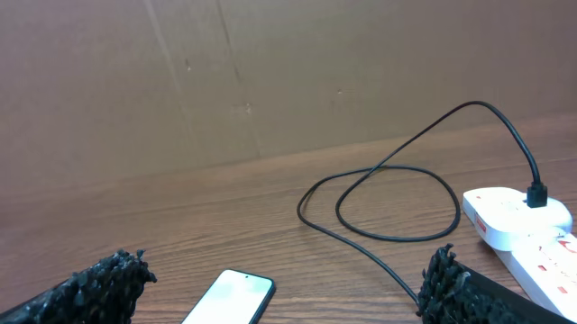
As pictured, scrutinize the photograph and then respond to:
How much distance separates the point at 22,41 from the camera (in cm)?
61.0

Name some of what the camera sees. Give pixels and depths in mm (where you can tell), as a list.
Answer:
- strip (532, 236): 260 mm
- cable (396, 180)

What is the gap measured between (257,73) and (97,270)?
1.813 feet

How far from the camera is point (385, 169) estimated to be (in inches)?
19.79

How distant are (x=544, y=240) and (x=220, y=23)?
22.47 inches

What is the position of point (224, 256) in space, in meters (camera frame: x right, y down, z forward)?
(-0.084, 0.130, 0.396)

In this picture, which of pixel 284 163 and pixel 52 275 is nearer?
pixel 52 275

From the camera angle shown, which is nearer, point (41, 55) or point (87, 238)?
point (87, 238)

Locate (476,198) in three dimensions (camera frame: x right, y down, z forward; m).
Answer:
(0.226, 0.045, 0.345)

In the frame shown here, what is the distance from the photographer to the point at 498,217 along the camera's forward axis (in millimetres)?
275

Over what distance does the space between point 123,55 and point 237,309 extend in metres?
0.557

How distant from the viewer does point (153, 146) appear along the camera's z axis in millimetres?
690

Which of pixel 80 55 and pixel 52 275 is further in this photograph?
pixel 80 55

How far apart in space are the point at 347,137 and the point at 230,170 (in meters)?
0.265

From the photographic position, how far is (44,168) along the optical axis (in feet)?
2.470

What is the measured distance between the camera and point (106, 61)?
2.001 ft

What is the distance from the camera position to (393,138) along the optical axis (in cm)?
60.7

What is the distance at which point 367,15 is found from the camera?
1.705ft
